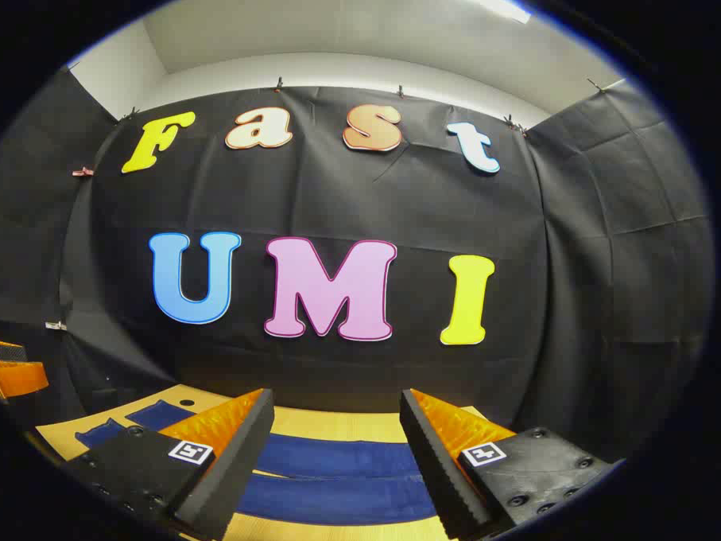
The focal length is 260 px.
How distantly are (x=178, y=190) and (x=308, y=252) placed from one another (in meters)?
0.55

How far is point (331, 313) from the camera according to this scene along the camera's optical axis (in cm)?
67.4

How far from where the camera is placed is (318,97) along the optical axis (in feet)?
2.53

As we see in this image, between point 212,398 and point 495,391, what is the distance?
1019mm

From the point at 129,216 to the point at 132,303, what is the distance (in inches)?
14.21

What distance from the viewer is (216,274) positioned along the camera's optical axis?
26.13 inches

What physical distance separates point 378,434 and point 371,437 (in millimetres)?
27

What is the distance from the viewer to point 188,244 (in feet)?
2.18

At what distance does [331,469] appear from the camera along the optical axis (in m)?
0.39

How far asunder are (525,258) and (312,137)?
2.856 feet

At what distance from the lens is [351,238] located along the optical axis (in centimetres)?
69.6

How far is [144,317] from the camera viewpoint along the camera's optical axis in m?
0.64

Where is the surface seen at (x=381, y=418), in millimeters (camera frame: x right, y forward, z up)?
(78, 683, -529)

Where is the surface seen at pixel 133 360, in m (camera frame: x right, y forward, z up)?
(-0.860, 0.619, -0.387)

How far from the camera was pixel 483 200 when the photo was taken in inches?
30.45

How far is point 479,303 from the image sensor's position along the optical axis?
2.411 feet

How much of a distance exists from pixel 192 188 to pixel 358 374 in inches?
34.20

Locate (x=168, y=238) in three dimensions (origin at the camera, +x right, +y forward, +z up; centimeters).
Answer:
(-62.2, 65.5, 12.8)
